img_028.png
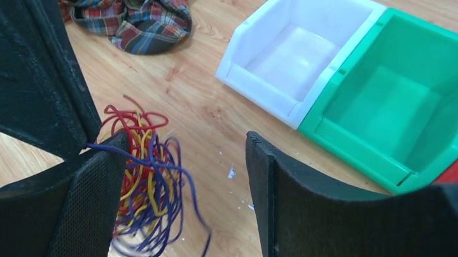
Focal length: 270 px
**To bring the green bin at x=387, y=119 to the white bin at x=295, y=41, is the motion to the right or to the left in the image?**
left

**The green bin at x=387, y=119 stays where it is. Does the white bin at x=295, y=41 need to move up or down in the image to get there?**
down

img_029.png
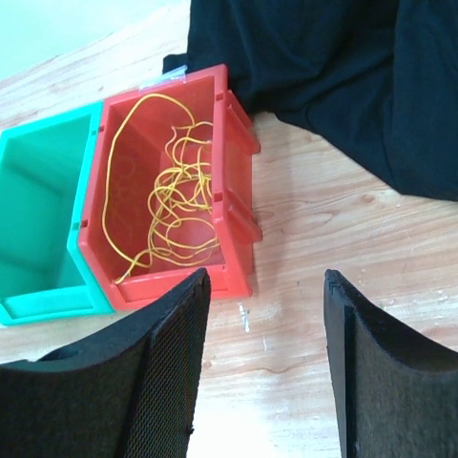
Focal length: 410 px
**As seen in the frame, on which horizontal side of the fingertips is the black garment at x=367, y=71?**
right

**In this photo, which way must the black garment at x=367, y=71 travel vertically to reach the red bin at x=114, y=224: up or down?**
down

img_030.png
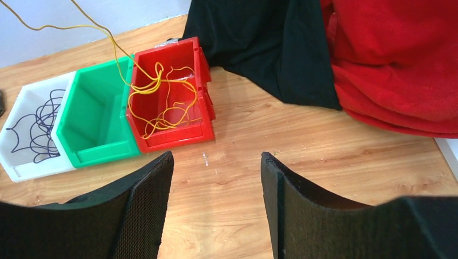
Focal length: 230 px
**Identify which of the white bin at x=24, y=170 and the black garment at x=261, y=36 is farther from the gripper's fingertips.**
white bin

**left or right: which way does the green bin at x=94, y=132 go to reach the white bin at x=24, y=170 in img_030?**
left

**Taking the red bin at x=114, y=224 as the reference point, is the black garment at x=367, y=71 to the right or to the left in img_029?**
right

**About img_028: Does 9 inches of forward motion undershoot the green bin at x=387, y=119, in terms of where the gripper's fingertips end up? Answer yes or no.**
no

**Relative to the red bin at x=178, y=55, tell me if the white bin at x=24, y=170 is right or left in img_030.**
left

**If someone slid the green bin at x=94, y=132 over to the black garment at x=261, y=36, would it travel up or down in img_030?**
up

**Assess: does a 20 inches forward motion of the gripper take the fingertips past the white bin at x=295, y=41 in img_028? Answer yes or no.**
yes

